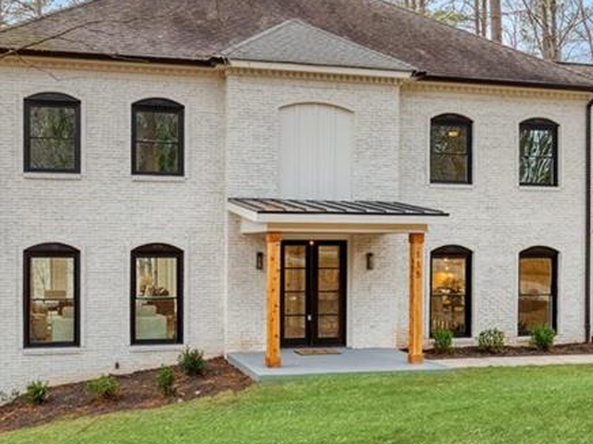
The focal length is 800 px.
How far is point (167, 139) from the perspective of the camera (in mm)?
13942

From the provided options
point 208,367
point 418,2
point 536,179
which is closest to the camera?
point 208,367

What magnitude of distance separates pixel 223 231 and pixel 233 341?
1.94 meters

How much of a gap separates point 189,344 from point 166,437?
16.4ft

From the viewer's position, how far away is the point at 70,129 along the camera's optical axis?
44.4ft

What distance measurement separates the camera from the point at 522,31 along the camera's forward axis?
91.3 ft

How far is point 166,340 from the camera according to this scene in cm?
1398

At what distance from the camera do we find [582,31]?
29.0 meters

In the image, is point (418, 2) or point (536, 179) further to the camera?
point (418, 2)

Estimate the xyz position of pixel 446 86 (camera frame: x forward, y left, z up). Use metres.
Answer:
(15.38, -2.92, 2.65)

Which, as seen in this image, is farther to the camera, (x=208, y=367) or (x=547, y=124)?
(x=547, y=124)

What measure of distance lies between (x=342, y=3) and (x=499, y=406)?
10.4 meters

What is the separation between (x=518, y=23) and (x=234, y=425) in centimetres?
2232

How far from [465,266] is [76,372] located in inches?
296

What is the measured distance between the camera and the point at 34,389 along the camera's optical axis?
12599 millimetres

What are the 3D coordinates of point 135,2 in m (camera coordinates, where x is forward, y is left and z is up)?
(15.04, 3.06, 4.20)

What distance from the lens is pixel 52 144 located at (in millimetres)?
13459

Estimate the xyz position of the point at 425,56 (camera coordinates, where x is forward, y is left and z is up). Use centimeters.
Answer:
(1574, -256, 331)

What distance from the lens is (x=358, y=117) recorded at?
573 inches

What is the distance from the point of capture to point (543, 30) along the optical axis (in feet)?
88.6

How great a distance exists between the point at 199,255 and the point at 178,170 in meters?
1.54

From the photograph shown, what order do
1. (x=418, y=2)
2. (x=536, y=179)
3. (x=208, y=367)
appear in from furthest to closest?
(x=418, y=2) > (x=536, y=179) > (x=208, y=367)

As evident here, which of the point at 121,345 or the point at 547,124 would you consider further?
the point at 547,124
